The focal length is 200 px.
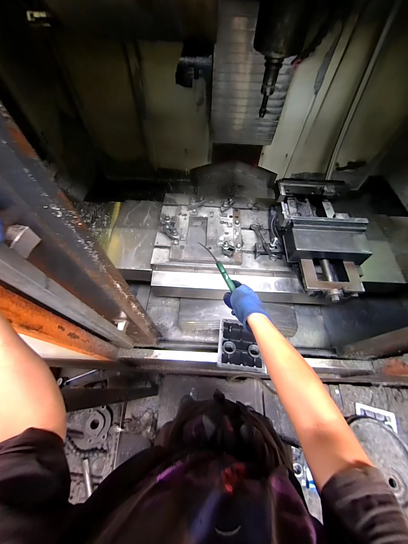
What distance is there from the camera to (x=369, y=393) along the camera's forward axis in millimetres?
1183

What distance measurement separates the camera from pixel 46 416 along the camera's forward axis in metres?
0.25

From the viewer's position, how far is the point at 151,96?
122.8 cm

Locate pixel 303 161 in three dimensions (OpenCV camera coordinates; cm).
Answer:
(72.1, -80.4, 147.2)

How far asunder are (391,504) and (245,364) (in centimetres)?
66.1

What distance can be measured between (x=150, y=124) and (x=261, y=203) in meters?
0.95

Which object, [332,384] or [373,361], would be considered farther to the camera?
[332,384]

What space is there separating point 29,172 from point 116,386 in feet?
4.12

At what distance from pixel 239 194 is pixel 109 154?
1.02 m

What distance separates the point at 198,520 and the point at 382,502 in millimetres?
186

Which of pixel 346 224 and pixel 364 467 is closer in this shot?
pixel 364 467

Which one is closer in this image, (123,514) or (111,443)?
(123,514)

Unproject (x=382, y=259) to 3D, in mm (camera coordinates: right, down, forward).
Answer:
(902, -61, 1022)

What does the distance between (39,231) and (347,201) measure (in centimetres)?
207.5

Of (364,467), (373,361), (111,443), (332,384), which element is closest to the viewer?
(364,467)

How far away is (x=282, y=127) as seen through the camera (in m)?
1.35

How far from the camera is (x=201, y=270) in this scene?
0.94 m

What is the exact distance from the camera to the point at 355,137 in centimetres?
149.6

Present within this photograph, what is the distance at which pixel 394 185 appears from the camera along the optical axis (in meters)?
1.48

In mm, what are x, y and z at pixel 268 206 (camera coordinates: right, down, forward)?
(350, -353, 1098)

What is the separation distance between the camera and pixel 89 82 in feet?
3.69

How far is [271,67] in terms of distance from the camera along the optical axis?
0.68 m

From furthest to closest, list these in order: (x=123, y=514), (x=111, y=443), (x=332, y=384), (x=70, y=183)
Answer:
(x=70, y=183), (x=332, y=384), (x=111, y=443), (x=123, y=514)
